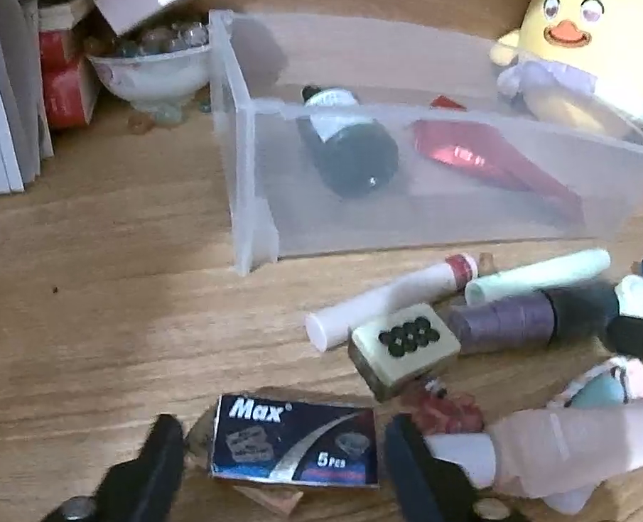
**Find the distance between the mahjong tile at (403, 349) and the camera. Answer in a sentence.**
In this image, the depth of the mahjong tile at (403, 349) is roughly 0.148 m.

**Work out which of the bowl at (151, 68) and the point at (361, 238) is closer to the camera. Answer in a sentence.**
Looking at the bowl at (151, 68) and the point at (361, 238), what sits nearer the lens is the point at (361, 238).

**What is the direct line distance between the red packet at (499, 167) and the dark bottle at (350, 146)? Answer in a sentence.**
The real-world distance between the red packet at (499, 167) and the dark bottle at (350, 146) is approximately 0.075 m.

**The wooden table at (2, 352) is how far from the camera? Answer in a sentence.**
Judging by eye, the wooden table at (2, 352) is 0.140 m from the camera.

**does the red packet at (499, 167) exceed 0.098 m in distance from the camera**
Yes.

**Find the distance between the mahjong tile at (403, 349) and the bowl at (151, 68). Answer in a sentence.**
The mahjong tile at (403, 349) and the bowl at (151, 68) sit about 0.231 m from each other.

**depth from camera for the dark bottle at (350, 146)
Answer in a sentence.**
In this image, the depth of the dark bottle at (350, 146) is roughly 0.157 m.

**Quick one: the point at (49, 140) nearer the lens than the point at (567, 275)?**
No.

